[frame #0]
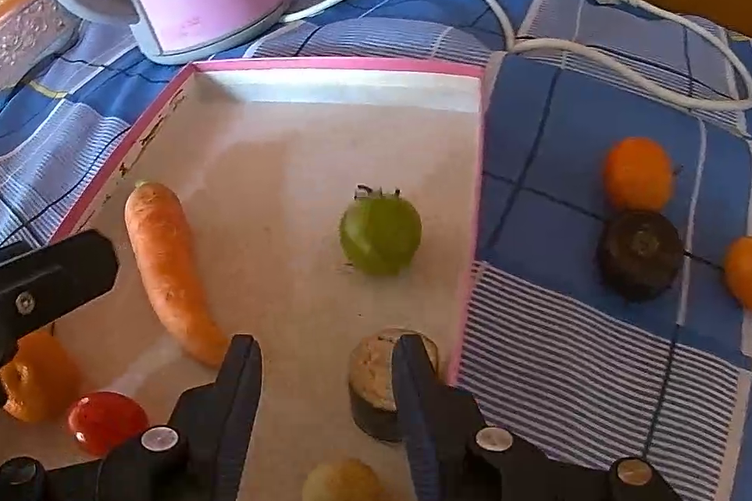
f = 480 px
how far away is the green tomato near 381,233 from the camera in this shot 18.6 centimeters.
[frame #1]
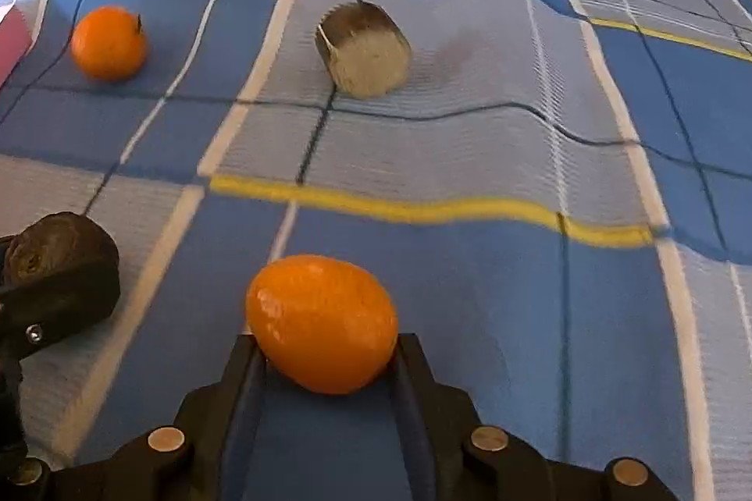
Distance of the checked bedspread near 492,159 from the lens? 16.0 centimeters.
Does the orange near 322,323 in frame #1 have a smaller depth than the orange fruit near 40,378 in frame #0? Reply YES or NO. YES.
